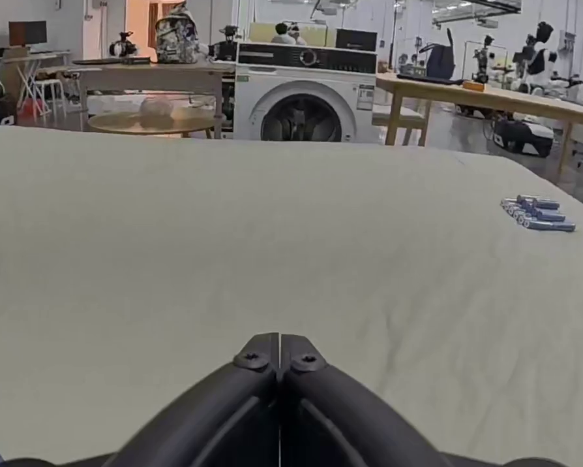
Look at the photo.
How much distance separates the camera from pixel (533, 133)? Report lengths in centimeters.
Roughly 351.9cm.
Estimate the distance from the camera to pixel (77, 34). Report lengths in centimeters.
Roughly 477.4cm.
In three-dimensional space, how far apart are pixel (72, 113) and pixel (502, 193)? Report lengths in centimeters.
Roughly 479.0cm.
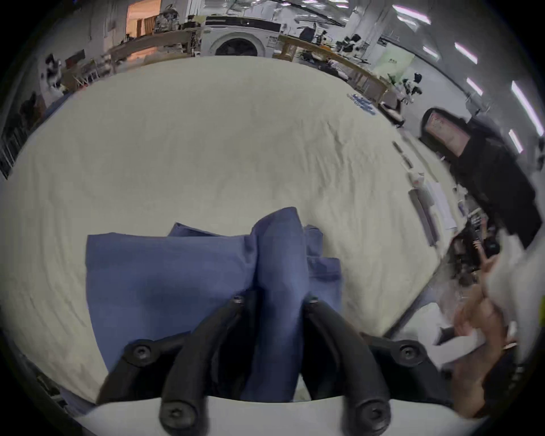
How much distance separates the camera from pixel (217, 163)? Report lengths in centimeters.
Roughly 20.1cm.
Estimate the distance from the camera to the pale green sheet at (236, 148). Report lengths in centimeters.
Roughly 22.1cm.
In three-dimensional space, how far apart are the pale green sheet at (236, 148) and the blue short-sleeved shirt at (177, 281)? Report lengths in centimeters.
Roughly 19.6cm.
